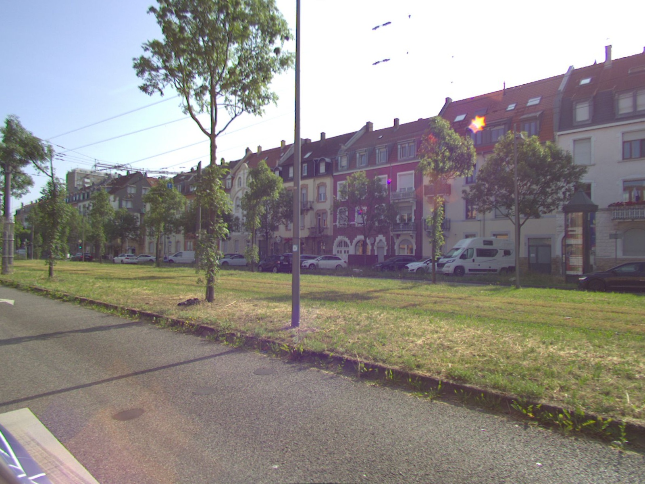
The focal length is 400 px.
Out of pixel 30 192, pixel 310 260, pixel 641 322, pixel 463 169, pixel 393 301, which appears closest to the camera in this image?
pixel 641 322

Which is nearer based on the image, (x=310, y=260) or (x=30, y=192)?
(x=30, y=192)

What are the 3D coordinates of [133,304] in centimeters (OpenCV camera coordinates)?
(-438, 141, 936)

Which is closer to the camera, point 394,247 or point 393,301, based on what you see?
point 393,301

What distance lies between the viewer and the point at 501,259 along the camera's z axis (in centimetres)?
2759

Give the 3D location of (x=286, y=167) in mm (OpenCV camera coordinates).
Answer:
(-4854, -9778, 54461)

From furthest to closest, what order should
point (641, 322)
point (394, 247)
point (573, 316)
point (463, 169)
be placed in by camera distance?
point (394, 247)
point (463, 169)
point (573, 316)
point (641, 322)

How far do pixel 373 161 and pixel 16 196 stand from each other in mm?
32447

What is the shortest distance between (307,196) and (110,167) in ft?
90.3

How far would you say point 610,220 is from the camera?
3028cm

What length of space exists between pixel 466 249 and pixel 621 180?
13786 mm

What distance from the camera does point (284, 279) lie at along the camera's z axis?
20.2m

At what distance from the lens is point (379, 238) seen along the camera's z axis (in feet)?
145

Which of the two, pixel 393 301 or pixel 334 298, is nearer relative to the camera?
pixel 393 301

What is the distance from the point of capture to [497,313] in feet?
28.6

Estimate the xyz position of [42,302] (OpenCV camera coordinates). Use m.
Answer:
(-7.88, 1.65, 11.36)

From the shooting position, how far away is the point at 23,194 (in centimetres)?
2773

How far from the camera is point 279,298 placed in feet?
35.4

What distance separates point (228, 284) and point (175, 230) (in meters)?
49.6

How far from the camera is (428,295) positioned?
12.6m

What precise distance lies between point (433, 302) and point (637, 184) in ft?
109

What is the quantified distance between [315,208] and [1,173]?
103 ft

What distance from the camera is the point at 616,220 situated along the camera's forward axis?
2931 centimetres
